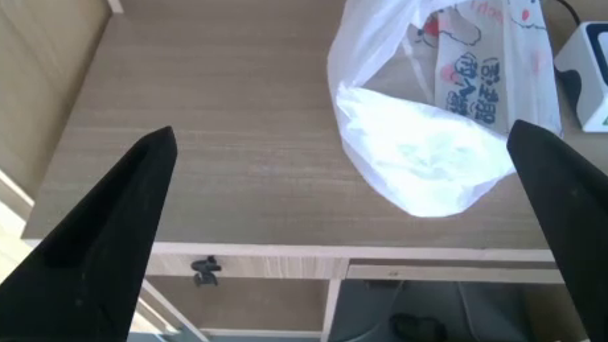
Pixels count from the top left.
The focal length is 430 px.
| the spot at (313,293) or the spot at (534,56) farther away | The spot at (313,293) |
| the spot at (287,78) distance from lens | 518mm |
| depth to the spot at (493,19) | 525mm |
